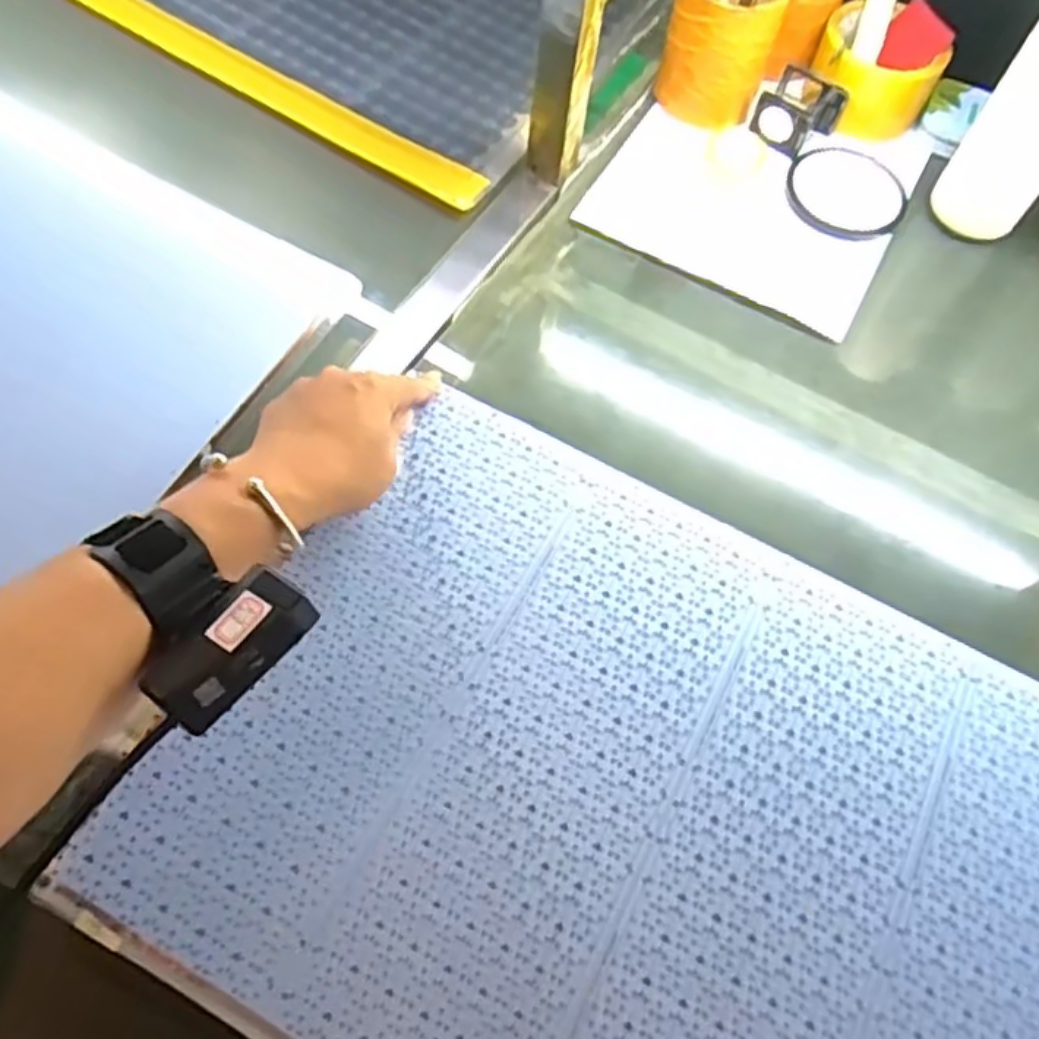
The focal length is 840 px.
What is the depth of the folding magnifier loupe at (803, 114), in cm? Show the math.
Edges: (815, 76), (776, 150)
Actual size ≈ 6.5 cm
Size in the image = √((815 − 776)² + (150 − 76)²) = 84 px
Distance = focal length × actual size / size in the image = 840 × 6.5 / 84 = 65.0 cm
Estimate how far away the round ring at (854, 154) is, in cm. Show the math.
Edges: (785, 196), (908, 196)
Actual size ≈ 9.4 cm
Size in the image = 908 − 785 = 123 px
Distance = focal length × actual size / size in the image = 840 × 9.4 / 123 = 64.2 cm
